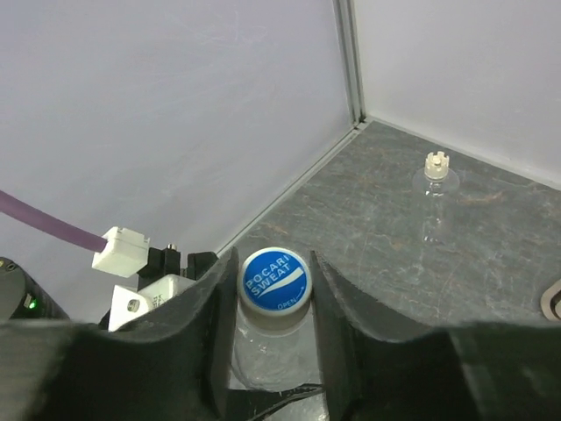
Measured from the gripper fingertips, where does the bottle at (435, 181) sit? Use cm and the camera axes x forward, y left, z up, and give x, y, z.
Answer: (36.8, -23.9, 6.5)
